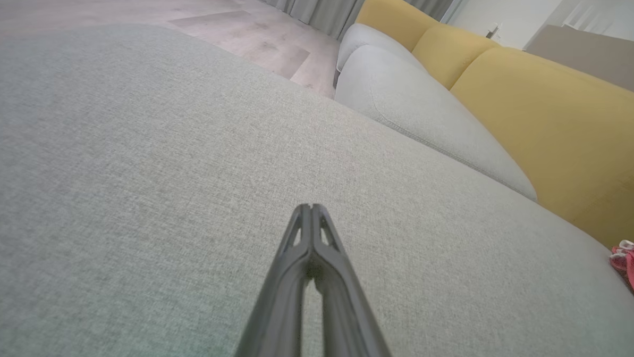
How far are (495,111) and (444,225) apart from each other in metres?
1.115

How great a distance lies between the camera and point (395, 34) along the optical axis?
2511 millimetres

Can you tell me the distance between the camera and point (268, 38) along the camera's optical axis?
197.4cm

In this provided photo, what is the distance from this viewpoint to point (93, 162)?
146 mm

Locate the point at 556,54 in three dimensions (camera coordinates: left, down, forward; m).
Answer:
(-1.227, -0.637, 1.337)

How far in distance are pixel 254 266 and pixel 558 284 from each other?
1.038ft

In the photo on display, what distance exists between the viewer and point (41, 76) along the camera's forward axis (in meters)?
0.182

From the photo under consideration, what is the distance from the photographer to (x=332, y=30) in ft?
10.926

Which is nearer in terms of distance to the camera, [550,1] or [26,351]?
[26,351]

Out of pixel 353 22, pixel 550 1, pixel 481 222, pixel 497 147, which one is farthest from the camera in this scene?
pixel 353 22

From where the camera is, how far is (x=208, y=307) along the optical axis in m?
0.119

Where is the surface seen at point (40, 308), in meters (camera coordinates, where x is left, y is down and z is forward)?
(0.111, 0.052, 0.092)

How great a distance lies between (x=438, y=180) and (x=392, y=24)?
265.4 centimetres

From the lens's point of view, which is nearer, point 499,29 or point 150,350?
point 150,350

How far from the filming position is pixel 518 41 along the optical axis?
1662 mm

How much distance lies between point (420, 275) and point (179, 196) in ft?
0.568

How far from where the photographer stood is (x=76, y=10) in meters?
1.037

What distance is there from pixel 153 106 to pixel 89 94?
4.4 centimetres

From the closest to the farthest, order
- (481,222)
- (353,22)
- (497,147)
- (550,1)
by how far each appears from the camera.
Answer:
(481,222) → (497,147) → (550,1) → (353,22)

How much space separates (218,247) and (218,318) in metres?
0.038

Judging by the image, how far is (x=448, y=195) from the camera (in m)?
0.301

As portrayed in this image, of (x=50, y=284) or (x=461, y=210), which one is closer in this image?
(x=50, y=284)

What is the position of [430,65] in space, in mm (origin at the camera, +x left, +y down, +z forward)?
(-831, -833, 1961)
